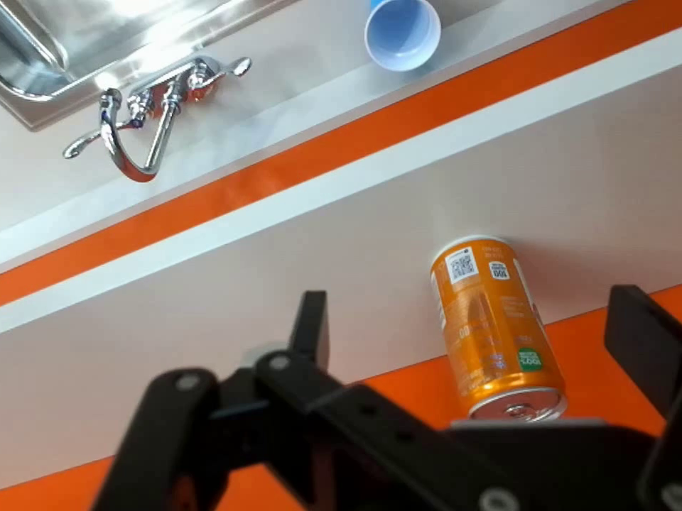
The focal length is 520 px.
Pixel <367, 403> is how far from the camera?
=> It's roughly 93 mm from the lens.
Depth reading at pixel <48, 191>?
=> About 913 mm from the camera.
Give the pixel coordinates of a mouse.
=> I don't see the mouse anywhere in the frame.
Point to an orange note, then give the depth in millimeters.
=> I don't see any orange note in this image.
